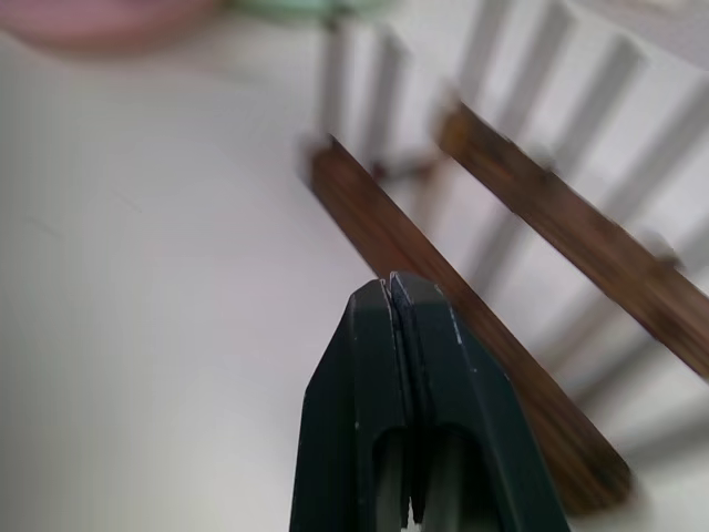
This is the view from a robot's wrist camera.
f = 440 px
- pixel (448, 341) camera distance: 6.7 centimeters
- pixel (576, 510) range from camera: 15.2 centimeters
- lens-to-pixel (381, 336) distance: 6.9 centimeters
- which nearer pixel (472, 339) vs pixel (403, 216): pixel (472, 339)
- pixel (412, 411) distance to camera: 6.1 centimeters
